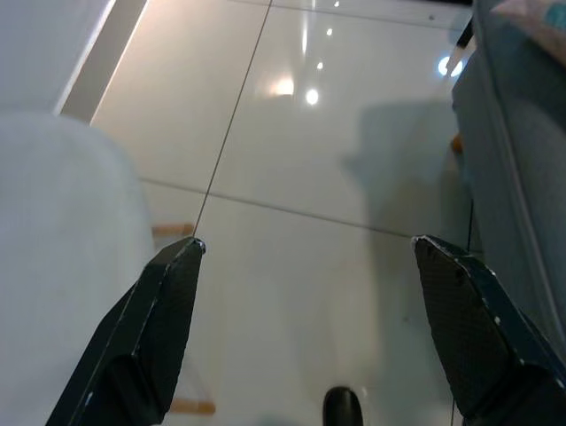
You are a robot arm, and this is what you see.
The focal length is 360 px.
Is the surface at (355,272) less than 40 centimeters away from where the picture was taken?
no
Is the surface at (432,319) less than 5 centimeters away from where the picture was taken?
no
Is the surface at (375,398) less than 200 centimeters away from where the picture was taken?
yes
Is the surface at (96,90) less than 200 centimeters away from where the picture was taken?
yes
